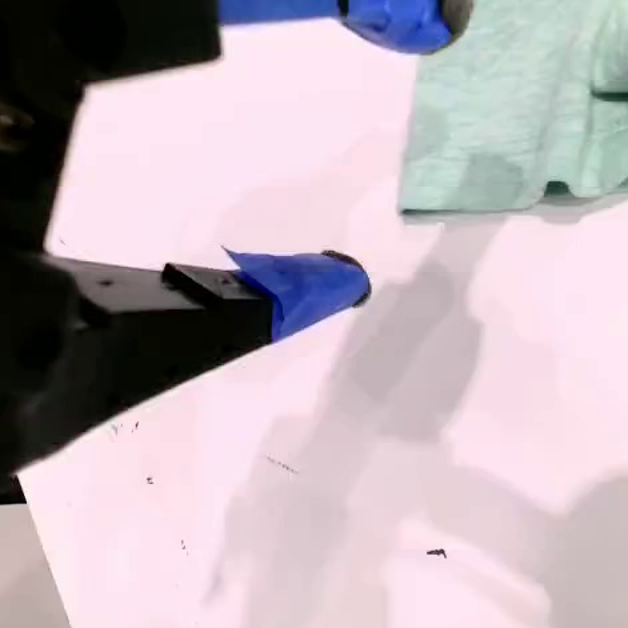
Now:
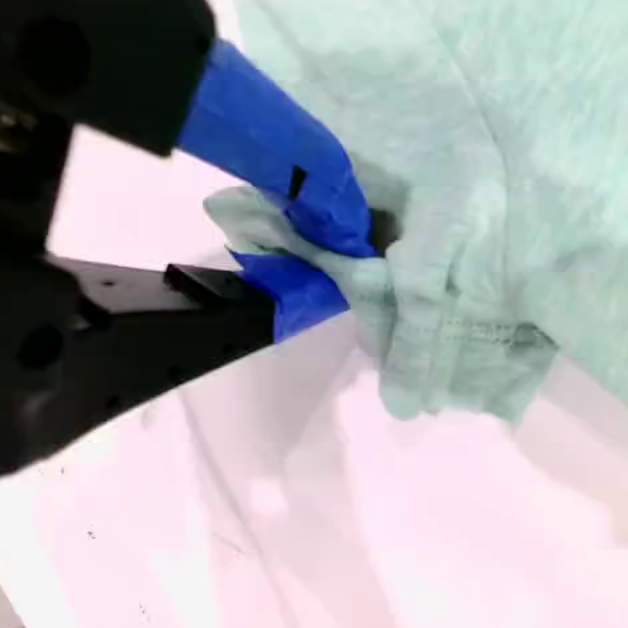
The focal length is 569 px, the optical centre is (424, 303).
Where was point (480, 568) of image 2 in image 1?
[472, 472]
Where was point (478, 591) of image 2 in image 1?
[468, 495]
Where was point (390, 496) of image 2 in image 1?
[407, 419]
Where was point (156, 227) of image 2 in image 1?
[277, 232]
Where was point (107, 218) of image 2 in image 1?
[244, 231]
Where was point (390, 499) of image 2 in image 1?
[407, 421]
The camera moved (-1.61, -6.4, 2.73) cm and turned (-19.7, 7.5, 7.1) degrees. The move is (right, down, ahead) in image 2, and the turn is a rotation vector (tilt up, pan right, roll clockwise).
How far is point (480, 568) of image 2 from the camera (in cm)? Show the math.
Match in image 1: (472, 472)
Lens distortion: too large to triangulate
Depth by eye: about 11.8 cm
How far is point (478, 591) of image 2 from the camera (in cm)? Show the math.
Match in image 1: (468, 495)
Lens distortion: too large to triangulate
Depth by eye: about 11.9 cm
